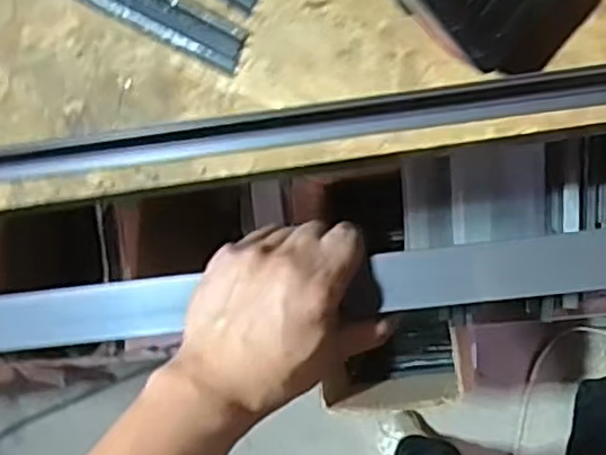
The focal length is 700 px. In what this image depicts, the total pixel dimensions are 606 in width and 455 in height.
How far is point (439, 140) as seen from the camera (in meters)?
0.462

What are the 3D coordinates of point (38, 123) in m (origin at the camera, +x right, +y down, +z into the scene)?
(-0.183, -0.072, 0.551)

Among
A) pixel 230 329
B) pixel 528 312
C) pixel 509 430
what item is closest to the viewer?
pixel 230 329

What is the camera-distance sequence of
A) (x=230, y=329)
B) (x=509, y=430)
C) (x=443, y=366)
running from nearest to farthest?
(x=230, y=329) < (x=443, y=366) < (x=509, y=430)

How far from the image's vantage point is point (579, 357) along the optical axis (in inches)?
49.46

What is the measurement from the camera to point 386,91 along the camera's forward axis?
47.3 centimetres

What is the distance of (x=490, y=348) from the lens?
4.276ft

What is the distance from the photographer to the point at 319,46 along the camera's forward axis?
484 mm

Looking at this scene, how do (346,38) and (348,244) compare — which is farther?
(346,38)

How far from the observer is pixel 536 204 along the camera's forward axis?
823mm

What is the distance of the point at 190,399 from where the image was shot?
38.4 centimetres

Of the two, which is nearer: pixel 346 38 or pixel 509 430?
pixel 346 38

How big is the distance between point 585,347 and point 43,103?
104.5 centimetres

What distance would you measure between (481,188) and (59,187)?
1.589ft

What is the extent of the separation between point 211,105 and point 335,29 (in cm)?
10.0

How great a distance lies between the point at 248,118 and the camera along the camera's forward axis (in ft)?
1.657

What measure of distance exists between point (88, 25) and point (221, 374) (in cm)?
28.0

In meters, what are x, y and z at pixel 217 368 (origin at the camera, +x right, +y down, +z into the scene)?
(-0.046, 0.080, 0.404)

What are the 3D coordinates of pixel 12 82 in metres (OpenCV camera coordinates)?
(-0.202, -0.101, 0.558)

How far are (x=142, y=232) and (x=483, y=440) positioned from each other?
0.745 m

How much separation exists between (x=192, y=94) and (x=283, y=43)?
73 millimetres

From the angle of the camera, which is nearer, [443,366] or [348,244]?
[348,244]

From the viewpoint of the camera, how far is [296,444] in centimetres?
142.5
